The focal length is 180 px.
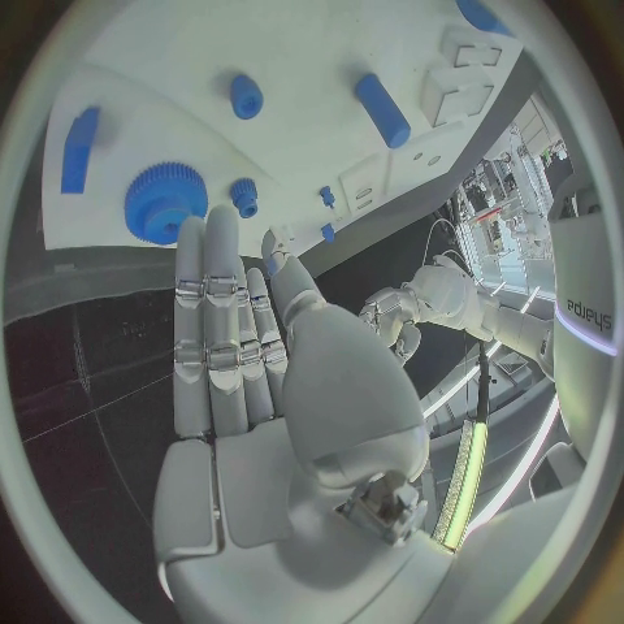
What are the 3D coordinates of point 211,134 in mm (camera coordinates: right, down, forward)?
(-56, -83, 74)

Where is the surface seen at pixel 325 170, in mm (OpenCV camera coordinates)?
(20, -116, 158)

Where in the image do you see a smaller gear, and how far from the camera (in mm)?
(245, 198), 126 mm

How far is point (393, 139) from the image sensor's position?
6.9cm

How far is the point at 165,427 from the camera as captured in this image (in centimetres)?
48.9

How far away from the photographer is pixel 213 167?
0.315 feet

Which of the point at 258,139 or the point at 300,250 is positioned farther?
the point at 300,250

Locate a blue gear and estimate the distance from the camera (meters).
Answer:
(165, 200), 0.081 meters

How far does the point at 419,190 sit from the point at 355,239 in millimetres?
219

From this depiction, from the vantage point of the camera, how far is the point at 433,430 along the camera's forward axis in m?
2.368

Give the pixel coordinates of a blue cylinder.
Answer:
(384, 109)

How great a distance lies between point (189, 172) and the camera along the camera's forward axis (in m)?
0.084

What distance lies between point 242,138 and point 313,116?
46mm

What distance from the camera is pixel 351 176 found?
0.173m

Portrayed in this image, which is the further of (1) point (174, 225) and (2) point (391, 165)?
(2) point (391, 165)

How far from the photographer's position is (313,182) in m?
0.170

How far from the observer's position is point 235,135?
0.071 meters

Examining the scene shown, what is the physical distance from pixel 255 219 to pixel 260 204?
21mm

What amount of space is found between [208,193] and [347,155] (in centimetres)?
13.2

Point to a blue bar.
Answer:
(78, 146)
